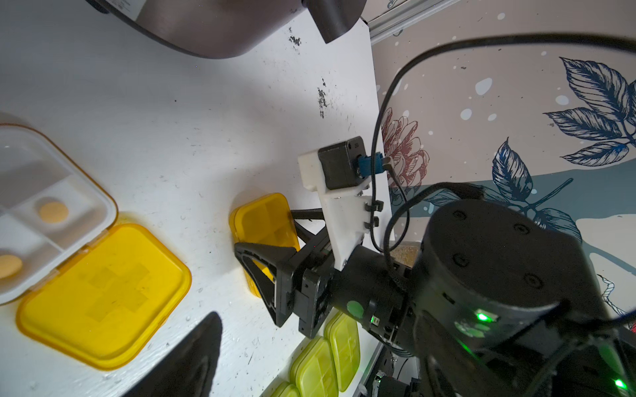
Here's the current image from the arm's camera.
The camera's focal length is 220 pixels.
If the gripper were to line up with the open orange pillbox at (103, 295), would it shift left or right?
left
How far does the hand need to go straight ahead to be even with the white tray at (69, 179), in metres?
0.058 metres
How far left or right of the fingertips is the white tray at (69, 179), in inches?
5.7 inches to the left
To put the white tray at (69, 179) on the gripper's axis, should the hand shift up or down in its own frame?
up
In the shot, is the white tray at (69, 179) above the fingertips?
yes
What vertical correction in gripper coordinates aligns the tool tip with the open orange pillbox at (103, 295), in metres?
0.034 metres down
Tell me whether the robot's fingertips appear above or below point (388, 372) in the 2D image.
above
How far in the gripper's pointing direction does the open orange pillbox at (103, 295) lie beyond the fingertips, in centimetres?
4.1 centimetres
